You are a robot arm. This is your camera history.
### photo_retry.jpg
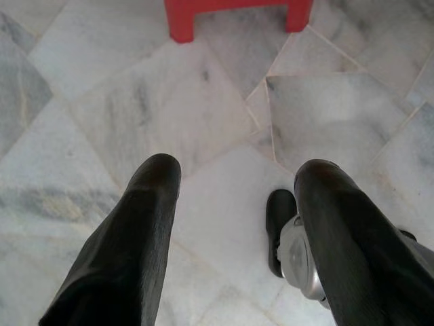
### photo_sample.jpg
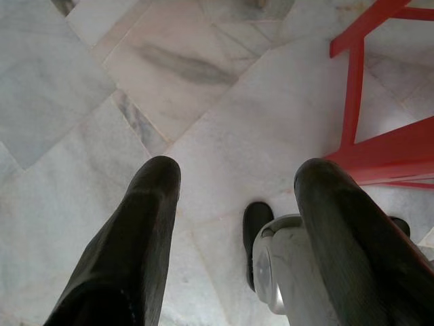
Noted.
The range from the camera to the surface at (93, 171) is 662 mm.
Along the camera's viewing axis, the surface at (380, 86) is 614 mm out.
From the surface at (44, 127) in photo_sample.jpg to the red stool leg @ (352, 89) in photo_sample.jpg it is 702 mm.
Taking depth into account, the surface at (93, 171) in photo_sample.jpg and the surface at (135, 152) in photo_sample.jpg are 114 mm apart.
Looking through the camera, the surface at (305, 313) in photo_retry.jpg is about 607 mm away.
